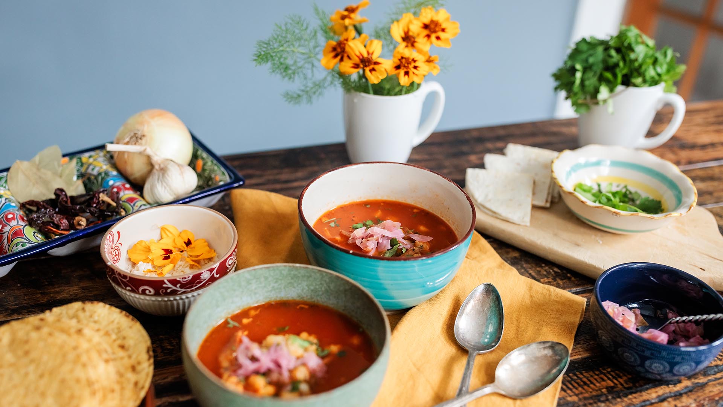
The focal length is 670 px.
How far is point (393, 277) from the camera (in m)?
0.513
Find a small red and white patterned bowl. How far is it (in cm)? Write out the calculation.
Location: (167, 286)
Edge pixels: (108, 276), (236, 234)
Span in the image = sqrt((236 - 108)**2 + (276 - 234)**2) = 135 px
Physical span ~ 11.0 cm
Depth = focal length * physical span / span in the image = 670 * 11.0 / 135 = 54.6 cm
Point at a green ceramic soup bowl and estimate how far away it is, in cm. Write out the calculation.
Location: (284, 289)
Edge pixels: (183, 330), (388, 329)
Span in the image = sqrt((388 - 183)**2 + (330 - 329)**2) = 205 px
Physical span ~ 14.7 cm
Depth = focal length * physical span / span in the image = 670 * 14.7 / 205 = 48.0 cm
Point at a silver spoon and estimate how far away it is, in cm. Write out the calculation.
Location: (479, 326)
Edge pixels: (461, 394), (487, 282)
Span in the image = sqrt((487 - 461)**2 + (394 - 282)**2) = 115 px
Physical span ~ 9.3 cm
Depth = focal length * physical span / span in the image = 670 * 9.3 / 115 = 54.2 cm
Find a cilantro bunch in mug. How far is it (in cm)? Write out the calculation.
Location: (614, 69)
Edge pixels: (555, 80), (678, 54)
Span in the image = sqrt((678 - 555)**2 + (80 - 54)**2) = 126 px
Physical span ~ 15.0 cm
Depth = focal length * physical span / span in the image = 670 * 15.0 / 126 = 79.8 cm
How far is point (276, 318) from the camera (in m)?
0.494
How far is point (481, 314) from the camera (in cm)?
55.3
